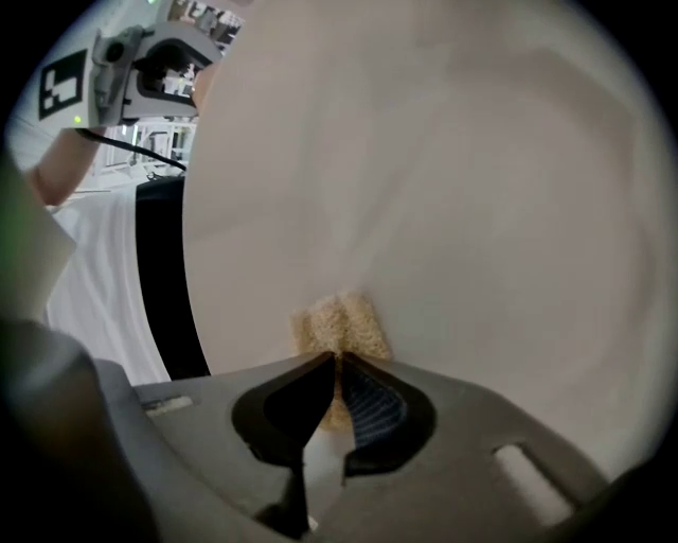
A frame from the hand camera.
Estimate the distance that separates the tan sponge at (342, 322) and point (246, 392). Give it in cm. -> ~8.0 cm
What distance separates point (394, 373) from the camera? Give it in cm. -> I'd estimate 6.9 cm.
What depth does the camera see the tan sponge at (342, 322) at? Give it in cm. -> About 11.8 cm from the camera.
